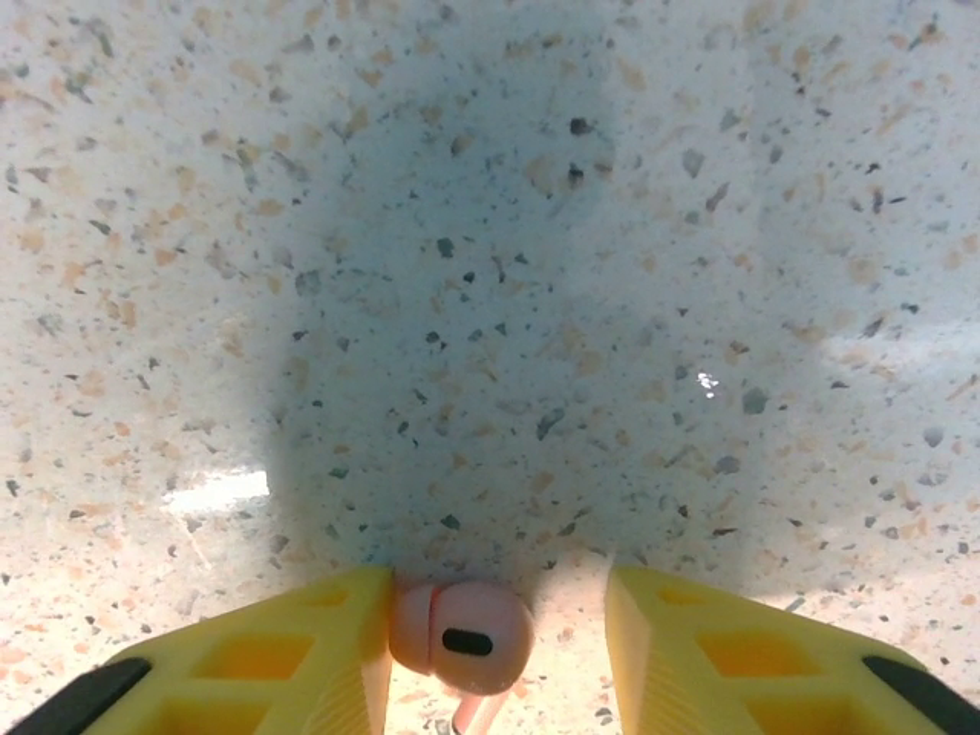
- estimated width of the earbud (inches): 0.6
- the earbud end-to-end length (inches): 0.8
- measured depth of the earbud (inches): 3.3
